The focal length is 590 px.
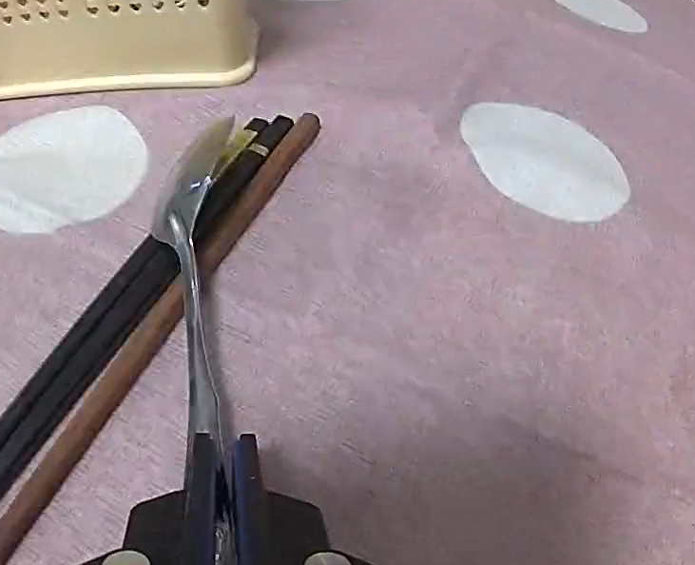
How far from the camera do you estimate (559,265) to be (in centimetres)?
18.0

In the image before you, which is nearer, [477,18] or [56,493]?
[56,493]

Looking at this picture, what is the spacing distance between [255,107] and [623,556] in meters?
0.195

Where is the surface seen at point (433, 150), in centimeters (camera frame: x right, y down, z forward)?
(3.2, -4.8, 21.0)

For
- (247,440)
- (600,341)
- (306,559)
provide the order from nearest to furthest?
1. (306,559)
2. (247,440)
3. (600,341)

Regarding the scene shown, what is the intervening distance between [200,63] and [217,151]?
5.7 centimetres

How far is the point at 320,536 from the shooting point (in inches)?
3.51

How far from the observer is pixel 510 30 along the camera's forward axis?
285 mm

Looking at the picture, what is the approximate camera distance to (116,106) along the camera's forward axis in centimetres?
21.6

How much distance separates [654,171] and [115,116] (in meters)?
0.222

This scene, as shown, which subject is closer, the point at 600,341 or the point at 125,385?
the point at 125,385

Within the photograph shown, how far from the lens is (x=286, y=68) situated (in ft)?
0.784

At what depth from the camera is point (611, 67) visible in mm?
275

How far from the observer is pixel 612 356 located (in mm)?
161

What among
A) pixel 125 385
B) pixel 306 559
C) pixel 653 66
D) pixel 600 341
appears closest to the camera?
pixel 306 559

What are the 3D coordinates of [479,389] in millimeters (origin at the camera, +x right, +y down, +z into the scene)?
(35, 27, 150)

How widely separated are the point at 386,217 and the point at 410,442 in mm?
75

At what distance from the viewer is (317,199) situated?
0.619 ft

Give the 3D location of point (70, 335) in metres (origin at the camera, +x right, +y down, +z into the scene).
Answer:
(-0.074, 0.014, 0.145)

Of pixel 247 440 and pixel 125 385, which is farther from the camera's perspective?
pixel 125 385

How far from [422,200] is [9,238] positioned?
13.7 cm

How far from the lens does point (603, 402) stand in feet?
0.494

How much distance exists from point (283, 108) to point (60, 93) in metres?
0.099
